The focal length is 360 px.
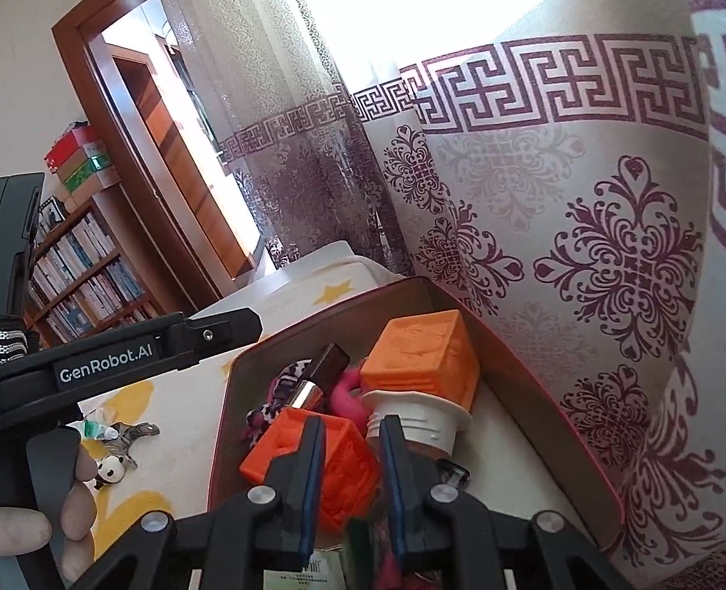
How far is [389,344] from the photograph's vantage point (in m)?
0.222

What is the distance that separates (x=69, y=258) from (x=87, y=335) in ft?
1.397

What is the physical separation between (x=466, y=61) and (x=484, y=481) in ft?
0.758

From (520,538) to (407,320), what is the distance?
179 mm

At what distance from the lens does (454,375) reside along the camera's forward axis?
0.191m

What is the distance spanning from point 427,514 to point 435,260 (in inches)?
21.61

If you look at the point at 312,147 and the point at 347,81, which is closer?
the point at 347,81

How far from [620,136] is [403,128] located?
368mm

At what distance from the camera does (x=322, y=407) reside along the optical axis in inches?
8.86

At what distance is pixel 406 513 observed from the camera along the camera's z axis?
6.8 centimetres

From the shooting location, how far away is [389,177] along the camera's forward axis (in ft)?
1.763

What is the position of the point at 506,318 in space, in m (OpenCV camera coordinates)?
(0.109, 0.016, 0.255)

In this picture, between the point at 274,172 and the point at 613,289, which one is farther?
the point at 274,172

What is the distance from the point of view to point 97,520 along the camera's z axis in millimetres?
233

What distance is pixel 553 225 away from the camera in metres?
0.192

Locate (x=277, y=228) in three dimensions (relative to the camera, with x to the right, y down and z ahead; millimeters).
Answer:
(-161, -130, 656)

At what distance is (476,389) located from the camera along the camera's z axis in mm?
229

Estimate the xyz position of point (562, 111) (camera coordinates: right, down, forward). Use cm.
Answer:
(10.6, -10.1, 14.9)

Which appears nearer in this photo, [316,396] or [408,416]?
[408,416]

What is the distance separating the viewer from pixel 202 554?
0.188 feet

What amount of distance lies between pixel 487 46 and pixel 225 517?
0.722 ft

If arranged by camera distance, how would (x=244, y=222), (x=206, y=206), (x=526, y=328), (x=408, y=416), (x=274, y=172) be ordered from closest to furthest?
(x=408, y=416) → (x=526, y=328) → (x=274, y=172) → (x=206, y=206) → (x=244, y=222)

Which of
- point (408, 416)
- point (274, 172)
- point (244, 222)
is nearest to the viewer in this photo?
point (408, 416)
